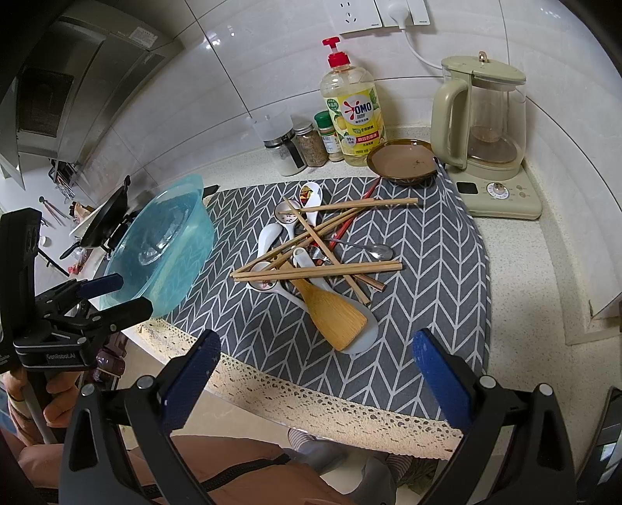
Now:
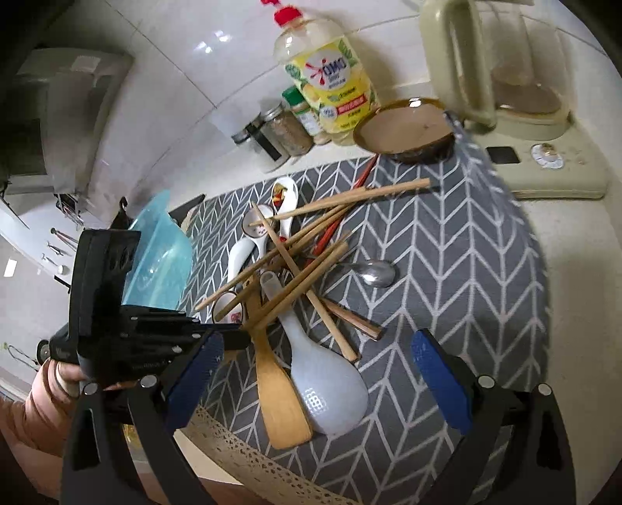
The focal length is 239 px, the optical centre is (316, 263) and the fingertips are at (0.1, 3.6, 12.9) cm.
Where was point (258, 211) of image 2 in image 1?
[289, 204]
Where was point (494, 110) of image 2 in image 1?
[466, 159]
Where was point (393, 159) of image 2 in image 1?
[392, 182]
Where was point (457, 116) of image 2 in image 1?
[441, 160]
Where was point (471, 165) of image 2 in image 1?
[445, 192]
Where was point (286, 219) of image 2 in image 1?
[311, 212]
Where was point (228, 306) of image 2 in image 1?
[263, 270]
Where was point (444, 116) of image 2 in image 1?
[433, 159]
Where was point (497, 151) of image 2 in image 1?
[464, 185]
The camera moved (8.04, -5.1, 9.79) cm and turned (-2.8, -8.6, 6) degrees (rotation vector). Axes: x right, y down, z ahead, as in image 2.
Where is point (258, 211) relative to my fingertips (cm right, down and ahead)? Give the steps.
In image 1: (289, 204)
Lens distortion: small
With the camera's turn undone = (289, 204) rotated by (2.8, 8.6, -6) degrees = (318, 193)
Parallax in x = 318 - 258 = 60 px
Pixels from centre = 318 - 316 = 2 px
Depth = (focal length * move right - pixels from centre * move ahead) / parallax = (239 * 8.04 - 2 * 9.79) / 60 = (1921.56 - 19.58) / 60 = 1901.98 / 60 = 31.7 cm
Right of the camera ≈ -8.0 cm
Down from the camera ≈ -7.1 cm
From the fingertips = (right, down, depth) - fingertips = (-8.0, -7.1, 31.7) - (0.1, 3.6, 12.9) = (-8.1, -10.7, 18.8) cm
Between the fingers? no
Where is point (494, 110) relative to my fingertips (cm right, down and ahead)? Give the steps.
In image 1: (466, 159)
Lens distortion: too large to triangulate
Estimated depth ≈ 14.5 cm
Right of the camera ≈ 17.2 cm
Down from the camera ≈ -14.8 cm
From the fingertips = (right, down, depth) - fingertips = (17.2, -14.8, 14.5) - (0.1, 3.6, 12.9) = (17.1, -18.4, 1.6) cm
Between the fingers? no
